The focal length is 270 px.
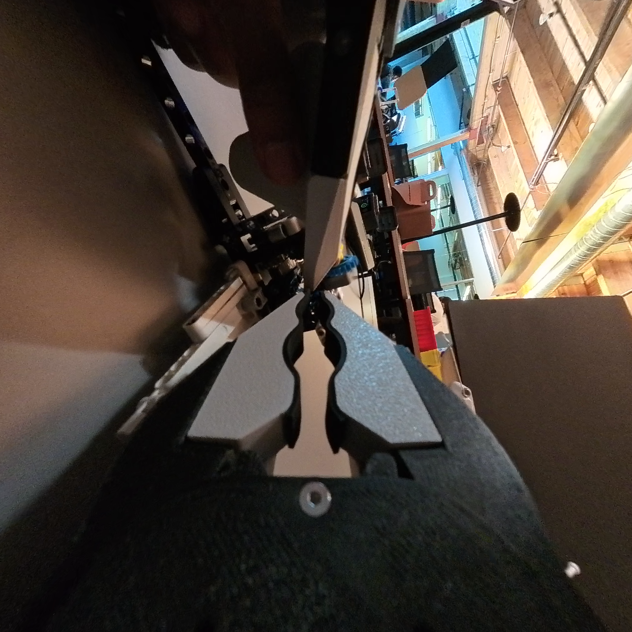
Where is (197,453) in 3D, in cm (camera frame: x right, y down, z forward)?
(-2.7, 3.2, 6.1)

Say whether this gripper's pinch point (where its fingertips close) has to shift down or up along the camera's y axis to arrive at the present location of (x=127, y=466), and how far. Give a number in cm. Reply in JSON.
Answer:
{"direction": "down", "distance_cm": 4.8}

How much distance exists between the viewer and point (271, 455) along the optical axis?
0.242 feet

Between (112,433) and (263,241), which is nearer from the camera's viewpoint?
(112,433)

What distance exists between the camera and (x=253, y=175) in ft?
0.399

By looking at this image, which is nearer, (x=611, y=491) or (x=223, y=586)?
(x=223, y=586)

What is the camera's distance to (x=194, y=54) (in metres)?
0.114

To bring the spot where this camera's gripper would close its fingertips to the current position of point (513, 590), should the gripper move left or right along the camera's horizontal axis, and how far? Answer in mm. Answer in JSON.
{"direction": "right", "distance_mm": 30}

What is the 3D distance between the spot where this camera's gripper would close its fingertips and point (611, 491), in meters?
0.467

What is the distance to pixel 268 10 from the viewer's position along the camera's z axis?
0.085 m

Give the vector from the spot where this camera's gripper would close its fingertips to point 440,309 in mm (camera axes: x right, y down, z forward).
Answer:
(1667, -76, 3406)

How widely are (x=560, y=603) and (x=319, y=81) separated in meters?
0.146

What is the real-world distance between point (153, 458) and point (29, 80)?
0.394ft

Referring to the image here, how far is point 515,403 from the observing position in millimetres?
361

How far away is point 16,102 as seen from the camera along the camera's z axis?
0.079 metres

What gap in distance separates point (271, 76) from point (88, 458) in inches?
5.48

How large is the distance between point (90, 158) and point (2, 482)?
0.102 metres

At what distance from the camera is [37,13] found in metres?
0.087

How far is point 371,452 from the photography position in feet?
0.223

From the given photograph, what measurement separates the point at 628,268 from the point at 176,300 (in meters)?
5.156

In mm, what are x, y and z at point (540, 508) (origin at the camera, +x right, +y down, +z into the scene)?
(273, 234, 322)

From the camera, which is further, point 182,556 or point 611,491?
point 611,491

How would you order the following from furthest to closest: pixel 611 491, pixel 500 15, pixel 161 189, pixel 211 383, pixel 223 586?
pixel 500 15 > pixel 611 491 > pixel 161 189 > pixel 211 383 > pixel 223 586

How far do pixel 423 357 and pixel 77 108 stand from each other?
1768mm

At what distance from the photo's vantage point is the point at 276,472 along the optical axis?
169mm

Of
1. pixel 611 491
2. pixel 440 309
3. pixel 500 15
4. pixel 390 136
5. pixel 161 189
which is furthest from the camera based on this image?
pixel 500 15

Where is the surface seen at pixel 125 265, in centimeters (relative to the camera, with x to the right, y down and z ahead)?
(-7.3, -1.9, 10.2)
